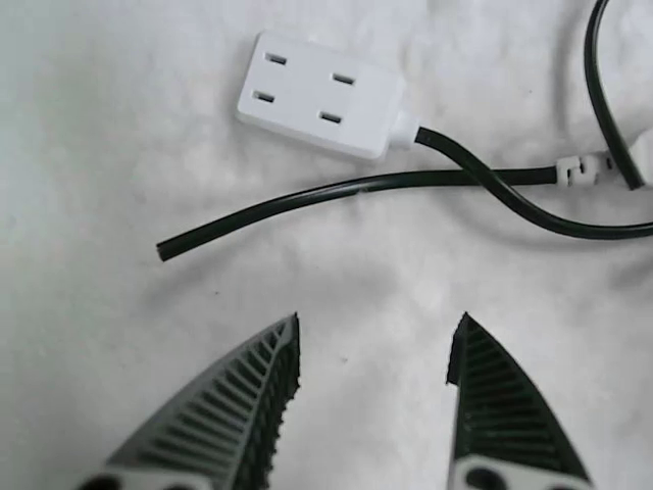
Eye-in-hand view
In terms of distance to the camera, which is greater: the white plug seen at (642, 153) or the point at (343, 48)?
the point at (343, 48)
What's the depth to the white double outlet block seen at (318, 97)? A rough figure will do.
14 cm
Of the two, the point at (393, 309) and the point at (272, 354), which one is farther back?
the point at (393, 309)
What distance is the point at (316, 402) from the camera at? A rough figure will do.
16 cm
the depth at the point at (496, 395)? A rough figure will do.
9 cm
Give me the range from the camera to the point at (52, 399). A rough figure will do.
17 cm
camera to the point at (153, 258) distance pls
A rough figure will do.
17 cm
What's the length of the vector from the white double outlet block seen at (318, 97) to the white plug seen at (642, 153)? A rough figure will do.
10 cm
